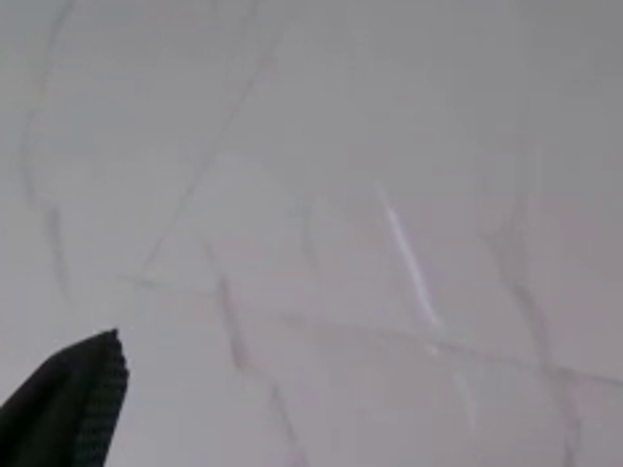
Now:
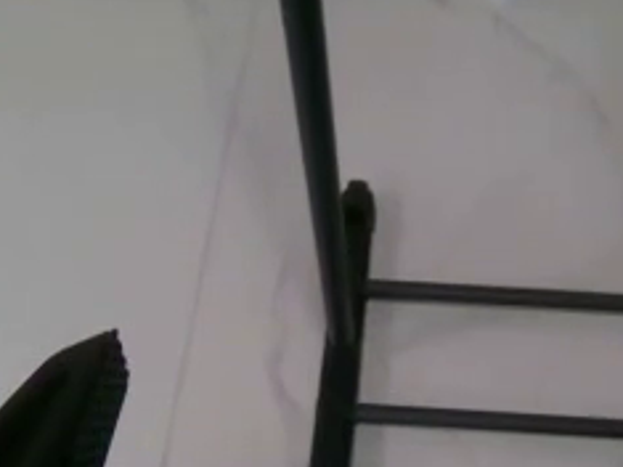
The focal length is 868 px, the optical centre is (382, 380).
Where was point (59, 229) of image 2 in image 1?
[607, 170]
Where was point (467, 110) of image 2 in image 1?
out of view
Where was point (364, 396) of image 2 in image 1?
out of view
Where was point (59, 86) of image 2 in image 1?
[611, 53]
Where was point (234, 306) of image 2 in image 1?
out of view
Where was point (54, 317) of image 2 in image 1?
[599, 239]
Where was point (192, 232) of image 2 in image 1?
out of view
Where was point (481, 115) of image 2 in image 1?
out of view
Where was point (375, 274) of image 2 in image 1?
out of view
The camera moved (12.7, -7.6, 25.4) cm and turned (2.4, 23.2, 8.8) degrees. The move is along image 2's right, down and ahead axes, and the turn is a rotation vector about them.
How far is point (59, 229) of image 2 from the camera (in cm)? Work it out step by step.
Same point in image 1: (607, 170)
Lens distortion: small
Without the rotation = (607, 170) rotated by (-2.4, -23.2, -8.8) degrees = (219, 207)
Disparity in x = 219 - 59 = 160 px
Pixels from centre = 219 - 382 = -163 px
Depth = (focal length · move right - pixels from centre · move ahead) / disparity = (868 · 12.7 - (-163) · 25.4) / 160 = (11023.6 - (-4140.2)) / 160 = 15163.8 / 160 = 94.8 cm
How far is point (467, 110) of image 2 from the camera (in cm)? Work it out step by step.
Same point in image 1: out of view, so can't triangulate
Depth ≈ 101.3 cm
